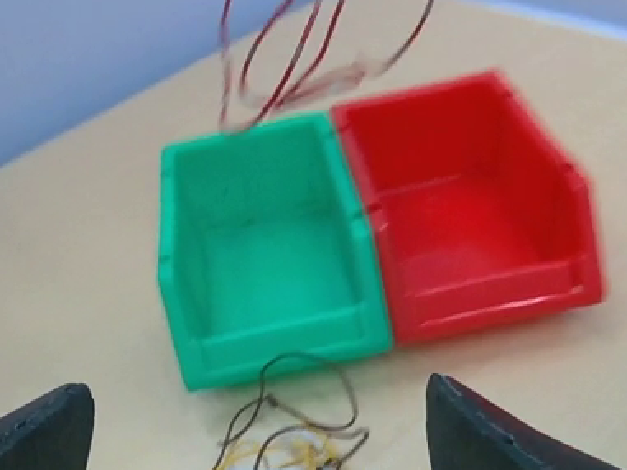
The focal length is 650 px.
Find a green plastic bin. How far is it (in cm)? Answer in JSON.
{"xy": [267, 248], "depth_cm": 47.7}
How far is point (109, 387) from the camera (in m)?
0.425
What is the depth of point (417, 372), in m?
0.381
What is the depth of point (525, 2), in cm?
65.2
